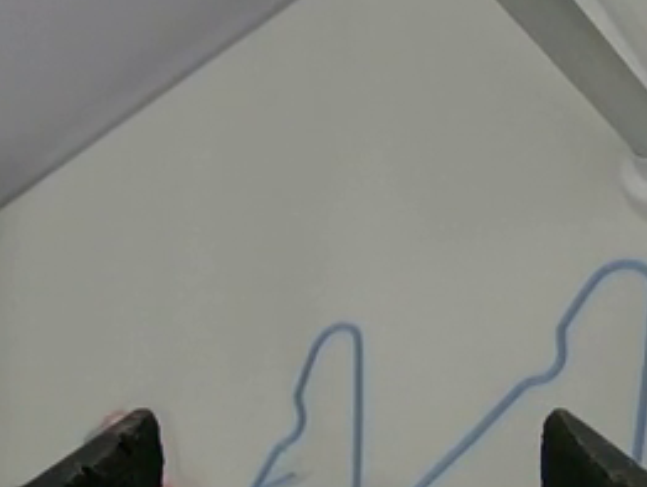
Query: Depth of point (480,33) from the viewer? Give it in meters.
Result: Approximately 0.658 meters
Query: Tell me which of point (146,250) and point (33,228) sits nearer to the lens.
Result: Point (146,250)
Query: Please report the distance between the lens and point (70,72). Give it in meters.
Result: Approximately 0.880 meters
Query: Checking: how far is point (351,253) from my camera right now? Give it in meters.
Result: Approximately 0.637 meters
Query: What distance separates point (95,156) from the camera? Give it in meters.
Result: Approximately 0.896 meters
